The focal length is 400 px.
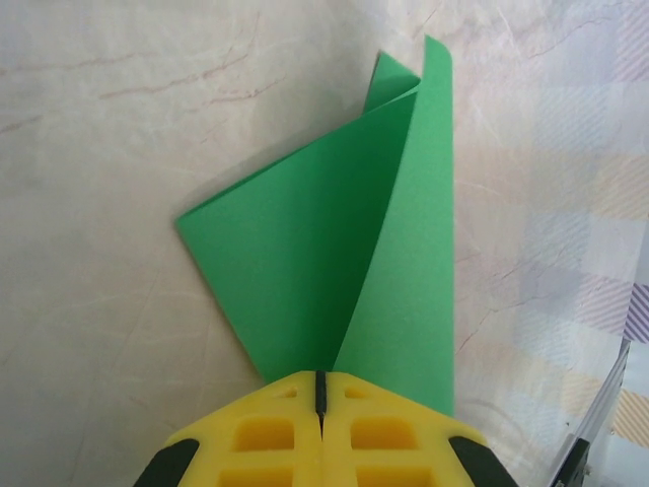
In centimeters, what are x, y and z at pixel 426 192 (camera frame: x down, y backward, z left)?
(-1.3, -10.1, -2.7)

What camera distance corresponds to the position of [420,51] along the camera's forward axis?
0.113 meters

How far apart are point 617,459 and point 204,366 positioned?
0.816 metres

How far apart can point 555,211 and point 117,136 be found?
0.760ft

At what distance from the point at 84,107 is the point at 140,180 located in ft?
0.045

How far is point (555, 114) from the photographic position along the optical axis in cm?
19.5

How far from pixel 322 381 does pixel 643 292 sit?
0.648 meters

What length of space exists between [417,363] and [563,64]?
0.171m

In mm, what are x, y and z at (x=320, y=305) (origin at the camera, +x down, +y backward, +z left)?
(15, -96, -1)

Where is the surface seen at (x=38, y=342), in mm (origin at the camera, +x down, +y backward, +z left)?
(16, -63, 45)

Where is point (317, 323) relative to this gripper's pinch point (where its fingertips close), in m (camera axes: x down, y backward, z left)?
(-0.016, -0.004, 0.001)

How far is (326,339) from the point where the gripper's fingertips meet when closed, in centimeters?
1.3

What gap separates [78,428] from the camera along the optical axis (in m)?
0.070

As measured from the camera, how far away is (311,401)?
0.075 metres

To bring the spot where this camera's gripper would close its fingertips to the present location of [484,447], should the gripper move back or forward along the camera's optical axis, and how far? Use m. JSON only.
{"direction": "back", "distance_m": 0.033}

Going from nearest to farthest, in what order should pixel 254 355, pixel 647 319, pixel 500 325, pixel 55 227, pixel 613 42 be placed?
pixel 55 227 → pixel 254 355 → pixel 500 325 → pixel 613 42 → pixel 647 319

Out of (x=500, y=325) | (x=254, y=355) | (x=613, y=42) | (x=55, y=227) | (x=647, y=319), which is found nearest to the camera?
(x=55, y=227)

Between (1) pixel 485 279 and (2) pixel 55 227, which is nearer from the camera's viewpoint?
(2) pixel 55 227

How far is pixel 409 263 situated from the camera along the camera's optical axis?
0.101 m

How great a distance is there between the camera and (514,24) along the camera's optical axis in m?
0.149

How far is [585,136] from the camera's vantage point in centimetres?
23.6

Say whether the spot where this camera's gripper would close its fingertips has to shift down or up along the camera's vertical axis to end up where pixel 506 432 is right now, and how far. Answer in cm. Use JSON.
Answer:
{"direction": "down", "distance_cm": 8.2}

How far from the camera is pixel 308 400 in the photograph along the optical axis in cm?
7.6

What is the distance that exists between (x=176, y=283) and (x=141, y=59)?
4.0cm

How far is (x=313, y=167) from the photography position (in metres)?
0.091

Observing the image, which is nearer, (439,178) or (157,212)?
(157,212)
